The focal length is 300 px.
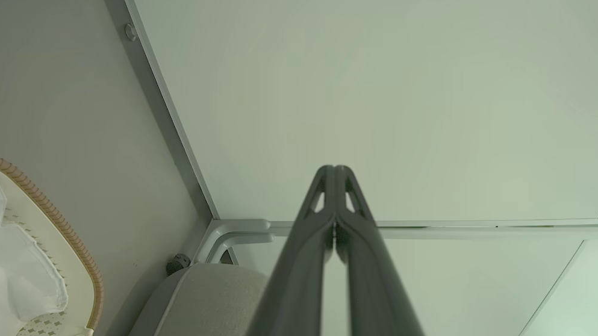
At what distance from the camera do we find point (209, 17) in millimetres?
586

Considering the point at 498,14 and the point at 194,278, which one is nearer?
the point at 498,14

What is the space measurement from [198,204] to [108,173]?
15.17 inches

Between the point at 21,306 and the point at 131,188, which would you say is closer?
the point at 21,306

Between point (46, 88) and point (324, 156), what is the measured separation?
1.850 ft

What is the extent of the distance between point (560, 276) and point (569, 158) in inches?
21.08

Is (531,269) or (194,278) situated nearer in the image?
(194,278)

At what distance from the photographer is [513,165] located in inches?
27.26

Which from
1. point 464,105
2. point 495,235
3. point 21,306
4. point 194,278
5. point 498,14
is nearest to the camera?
point 21,306

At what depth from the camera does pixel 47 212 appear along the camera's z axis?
368 millimetres

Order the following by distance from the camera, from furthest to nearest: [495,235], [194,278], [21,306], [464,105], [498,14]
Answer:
[495,235], [194,278], [464,105], [498,14], [21,306]

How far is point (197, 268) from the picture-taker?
0.742 metres

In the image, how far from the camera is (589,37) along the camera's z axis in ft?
1.578

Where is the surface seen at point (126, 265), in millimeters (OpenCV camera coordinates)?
(-388, 220, 694)

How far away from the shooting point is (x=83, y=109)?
0.583m

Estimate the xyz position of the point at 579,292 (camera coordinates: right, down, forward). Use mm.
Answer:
(1020, 460, 955)

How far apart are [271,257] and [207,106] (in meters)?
0.598

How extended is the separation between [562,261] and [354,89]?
0.923 meters

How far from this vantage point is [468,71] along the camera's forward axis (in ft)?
1.865

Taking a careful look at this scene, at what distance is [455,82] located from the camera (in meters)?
0.588

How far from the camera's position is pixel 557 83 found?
0.550 metres

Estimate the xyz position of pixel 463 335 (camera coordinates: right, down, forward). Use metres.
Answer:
(0.725, 0.741, 1.233)

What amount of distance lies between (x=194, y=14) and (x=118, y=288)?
1.987 ft
